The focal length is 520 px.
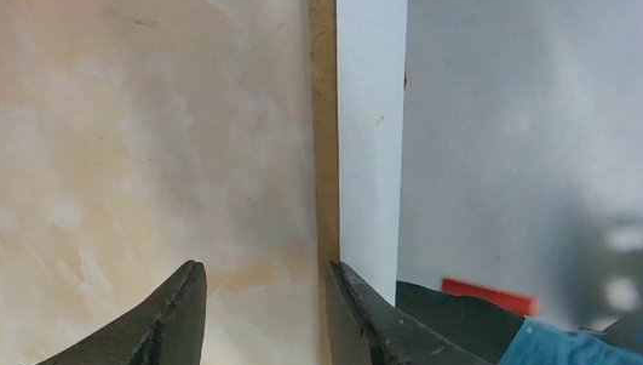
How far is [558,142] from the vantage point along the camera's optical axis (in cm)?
12.7

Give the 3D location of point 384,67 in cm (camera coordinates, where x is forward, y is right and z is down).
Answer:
(13.0, 1.5, -2.8)

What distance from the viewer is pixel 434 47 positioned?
128mm

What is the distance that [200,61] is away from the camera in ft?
0.47

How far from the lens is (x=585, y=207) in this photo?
0.427 ft

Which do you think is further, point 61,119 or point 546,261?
point 61,119

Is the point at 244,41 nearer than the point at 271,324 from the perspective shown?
Yes

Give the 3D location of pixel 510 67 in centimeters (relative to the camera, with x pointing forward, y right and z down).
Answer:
(12.5, 4.2, -2.6)

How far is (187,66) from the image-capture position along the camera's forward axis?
146 mm

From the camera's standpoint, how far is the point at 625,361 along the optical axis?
0.14 m

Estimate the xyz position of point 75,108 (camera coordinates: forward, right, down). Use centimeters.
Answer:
(16.0, -7.8, -2.4)

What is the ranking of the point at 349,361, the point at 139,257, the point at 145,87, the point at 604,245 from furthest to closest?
the point at 139,257 > the point at 145,87 > the point at 604,245 > the point at 349,361

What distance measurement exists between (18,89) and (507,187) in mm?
152

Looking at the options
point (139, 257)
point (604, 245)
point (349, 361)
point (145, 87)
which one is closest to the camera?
point (349, 361)

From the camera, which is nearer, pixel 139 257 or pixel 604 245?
pixel 604 245

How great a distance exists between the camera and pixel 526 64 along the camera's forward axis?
124mm

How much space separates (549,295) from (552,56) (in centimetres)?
5.9

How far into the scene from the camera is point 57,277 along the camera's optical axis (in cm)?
18.6

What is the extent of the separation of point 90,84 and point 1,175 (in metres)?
0.06

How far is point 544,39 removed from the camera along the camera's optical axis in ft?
0.40

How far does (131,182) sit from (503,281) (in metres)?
0.11

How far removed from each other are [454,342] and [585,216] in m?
0.05
